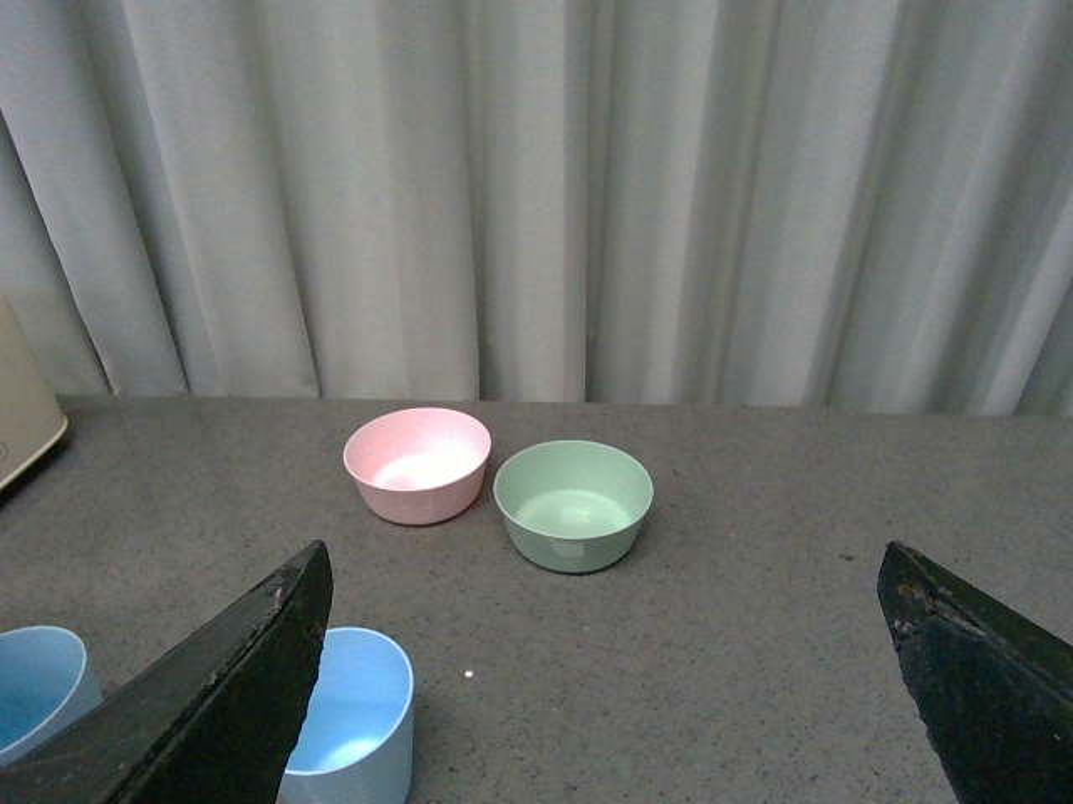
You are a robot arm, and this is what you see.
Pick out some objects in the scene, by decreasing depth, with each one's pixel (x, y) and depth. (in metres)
- gray curtain: [850, 205]; 0.610 m
- pink bowl: [425, 464]; 0.610 m
- beige object: [32, 419]; 0.601 m
- green bowl: [570, 506]; 0.558 m
- blue cup: [354, 746]; 0.366 m
- blue cup: [47, 680]; 0.347 m

